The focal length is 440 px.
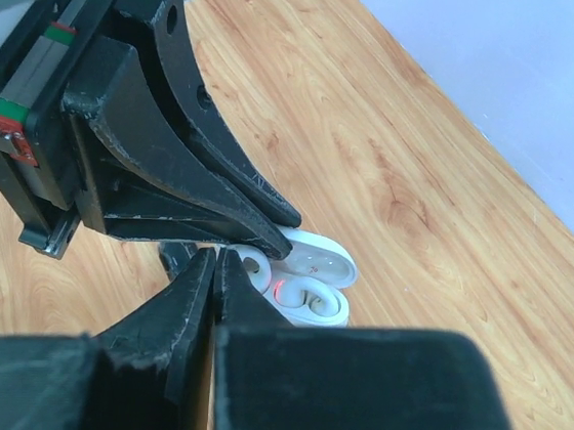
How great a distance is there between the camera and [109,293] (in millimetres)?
427

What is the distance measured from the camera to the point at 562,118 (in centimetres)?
47.6

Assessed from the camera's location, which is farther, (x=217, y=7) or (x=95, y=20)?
(x=217, y=7)

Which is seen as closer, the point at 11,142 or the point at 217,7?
the point at 11,142

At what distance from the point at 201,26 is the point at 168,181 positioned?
1.838 ft

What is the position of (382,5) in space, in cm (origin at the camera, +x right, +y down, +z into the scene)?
(13.3, -29.6, 63.4)

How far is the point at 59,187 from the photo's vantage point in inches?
4.49

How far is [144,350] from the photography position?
0.065 m

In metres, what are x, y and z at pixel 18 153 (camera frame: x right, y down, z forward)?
(-0.063, -0.015, 0.096)

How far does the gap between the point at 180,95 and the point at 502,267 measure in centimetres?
45.0

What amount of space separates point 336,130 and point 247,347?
0.536 metres

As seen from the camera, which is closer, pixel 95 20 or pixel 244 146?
pixel 95 20

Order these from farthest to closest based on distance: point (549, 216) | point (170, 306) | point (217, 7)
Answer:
point (217, 7) → point (549, 216) → point (170, 306)

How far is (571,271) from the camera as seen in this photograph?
19.59 inches

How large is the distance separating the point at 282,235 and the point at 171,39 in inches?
3.63

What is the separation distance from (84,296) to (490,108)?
1.649ft

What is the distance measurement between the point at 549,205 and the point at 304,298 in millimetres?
447

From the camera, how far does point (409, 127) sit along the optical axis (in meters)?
0.568

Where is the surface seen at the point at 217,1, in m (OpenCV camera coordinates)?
(-0.105, -0.322, 0.646)

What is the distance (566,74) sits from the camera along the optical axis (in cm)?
45.4

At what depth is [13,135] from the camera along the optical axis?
0.091 meters

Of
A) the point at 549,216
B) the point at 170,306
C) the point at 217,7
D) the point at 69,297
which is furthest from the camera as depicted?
the point at 217,7

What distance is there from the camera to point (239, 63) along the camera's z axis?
59.1cm
